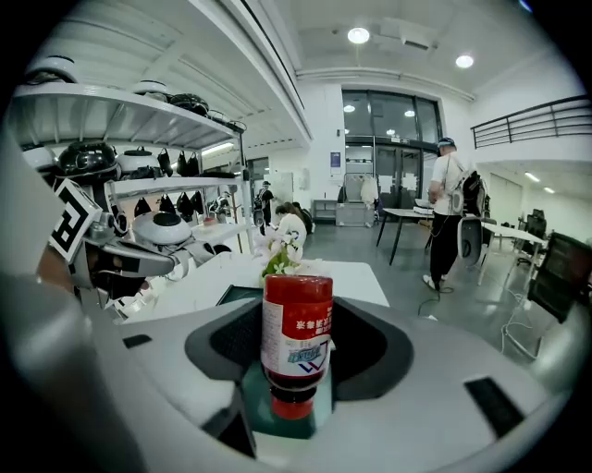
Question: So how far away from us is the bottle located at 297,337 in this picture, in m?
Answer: 0.067

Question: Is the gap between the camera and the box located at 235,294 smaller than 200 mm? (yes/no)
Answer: no

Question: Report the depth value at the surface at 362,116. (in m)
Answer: 3.443

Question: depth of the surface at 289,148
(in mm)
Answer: 4050

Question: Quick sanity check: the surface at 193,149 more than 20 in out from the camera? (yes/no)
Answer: yes

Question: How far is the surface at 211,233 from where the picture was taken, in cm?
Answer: 106.2

